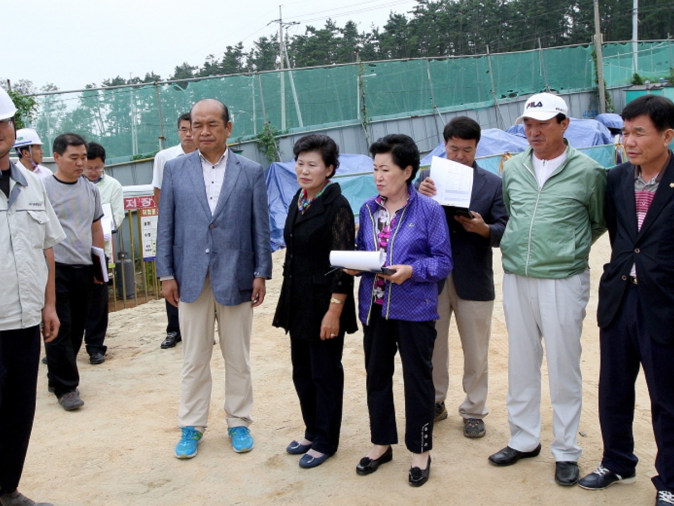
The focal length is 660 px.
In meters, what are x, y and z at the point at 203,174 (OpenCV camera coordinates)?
(-0.77, -0.45, 3.84)

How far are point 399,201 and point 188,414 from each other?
178cm

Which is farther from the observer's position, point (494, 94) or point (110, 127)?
point (494, 94)

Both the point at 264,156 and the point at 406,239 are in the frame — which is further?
the point at 264,156

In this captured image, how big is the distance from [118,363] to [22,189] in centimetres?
291

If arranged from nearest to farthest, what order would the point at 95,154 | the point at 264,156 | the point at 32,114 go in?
the point at 95,154, the point at 32,114, the point at 264,156

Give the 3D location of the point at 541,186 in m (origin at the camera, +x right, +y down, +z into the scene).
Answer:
(1.07, -0.35, 3.38)

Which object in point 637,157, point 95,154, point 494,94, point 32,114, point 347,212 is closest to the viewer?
point 637,157

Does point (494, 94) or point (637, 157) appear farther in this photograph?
point (494, 94)

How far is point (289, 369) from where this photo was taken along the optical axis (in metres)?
5.36

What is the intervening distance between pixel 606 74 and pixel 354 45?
2642 cm

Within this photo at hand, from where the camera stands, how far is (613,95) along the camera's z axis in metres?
26.3

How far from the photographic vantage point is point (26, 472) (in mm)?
3664

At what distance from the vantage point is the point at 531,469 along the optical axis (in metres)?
3.47

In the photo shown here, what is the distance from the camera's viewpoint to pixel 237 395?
3.98m

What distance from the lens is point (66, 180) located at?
4.90 m

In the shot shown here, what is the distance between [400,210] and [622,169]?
1.12 metres

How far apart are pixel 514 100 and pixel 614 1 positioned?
107 ft

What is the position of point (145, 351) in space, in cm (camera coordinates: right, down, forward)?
(-172, 88, 599)

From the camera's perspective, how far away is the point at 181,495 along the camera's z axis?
3371mm

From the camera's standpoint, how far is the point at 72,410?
4628 mm

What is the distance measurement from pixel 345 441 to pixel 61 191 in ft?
9.02

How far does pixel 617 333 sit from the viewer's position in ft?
10.2
